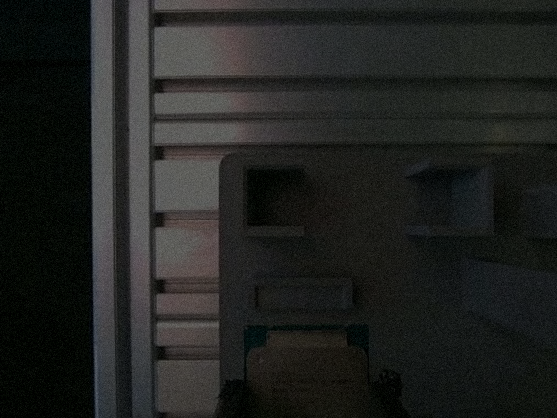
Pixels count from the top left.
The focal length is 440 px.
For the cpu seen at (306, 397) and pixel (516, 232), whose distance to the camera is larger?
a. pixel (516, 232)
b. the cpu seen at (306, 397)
a
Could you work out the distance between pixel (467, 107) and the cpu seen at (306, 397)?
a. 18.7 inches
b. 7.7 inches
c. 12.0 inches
b
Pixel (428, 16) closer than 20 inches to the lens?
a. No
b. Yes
b
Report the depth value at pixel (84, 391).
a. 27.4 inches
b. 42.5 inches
b
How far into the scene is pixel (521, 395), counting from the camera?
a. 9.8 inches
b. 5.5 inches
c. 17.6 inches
a
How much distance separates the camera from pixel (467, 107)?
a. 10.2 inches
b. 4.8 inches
a
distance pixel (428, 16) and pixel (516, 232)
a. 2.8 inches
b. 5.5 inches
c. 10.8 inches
b
